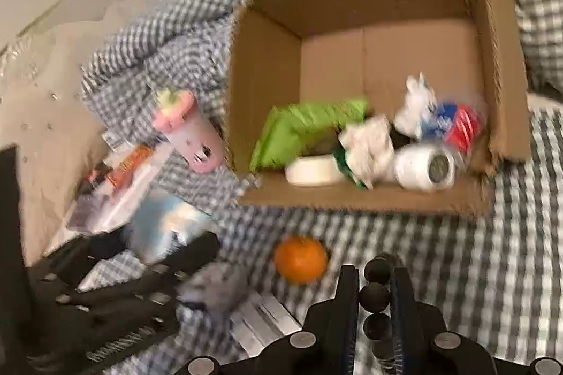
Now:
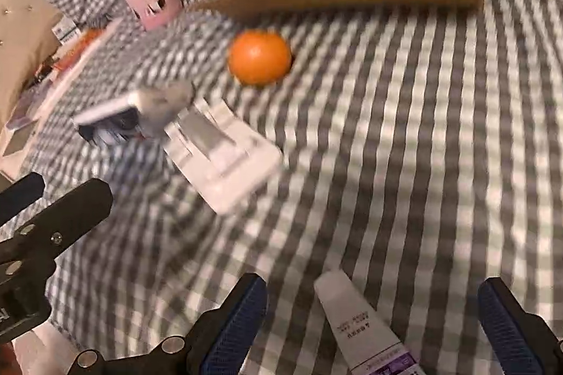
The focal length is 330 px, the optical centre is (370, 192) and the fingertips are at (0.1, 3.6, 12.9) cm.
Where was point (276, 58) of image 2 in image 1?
[316, 266]
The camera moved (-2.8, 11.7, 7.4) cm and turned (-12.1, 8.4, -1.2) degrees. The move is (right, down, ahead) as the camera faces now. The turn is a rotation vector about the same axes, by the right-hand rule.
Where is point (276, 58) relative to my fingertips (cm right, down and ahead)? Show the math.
Match in image 1: (316, 266)
Lens distortion: too large to triangulate
Estimated depth ≈ 25.1 cm
Right of the camera ≈ -7.8 cm
Down from the camera ≈ -11.2 cm
Offset = (right, down, depth) - fingertips = (-7.8, -11.2, 25.1) - (0.1, 3.6, 12.9) = (-7.9, -14.8, 12.2) cm
If I closed now, would that point be between the fingertips? no
